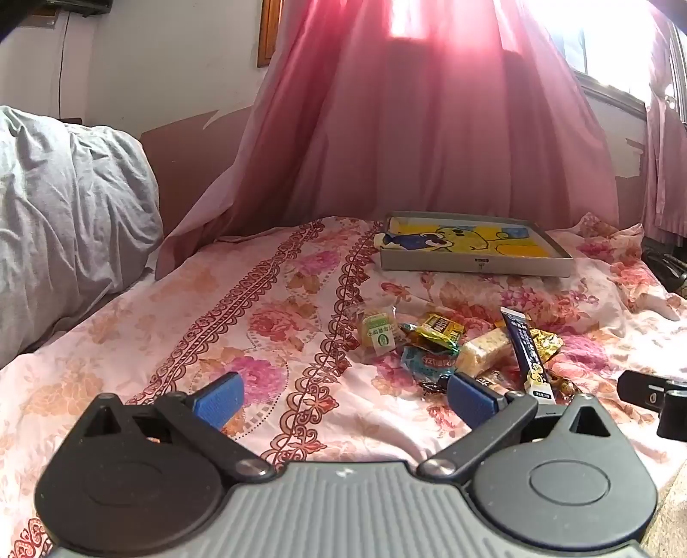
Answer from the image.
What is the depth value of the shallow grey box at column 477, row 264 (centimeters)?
~48.8 centimeters

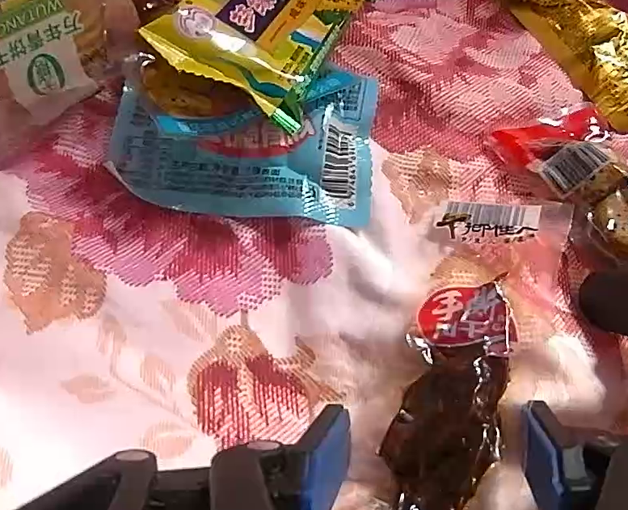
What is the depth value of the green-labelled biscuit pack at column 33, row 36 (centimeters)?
~17.0 centimeters

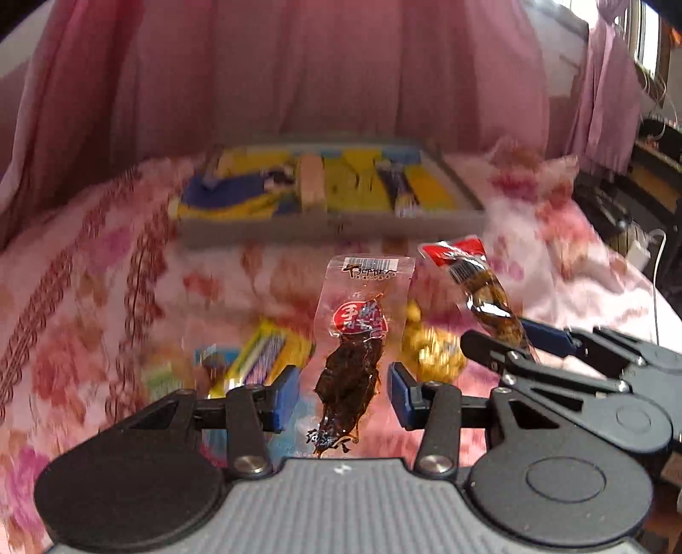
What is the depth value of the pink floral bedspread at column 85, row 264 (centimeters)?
~28.8 centimeters

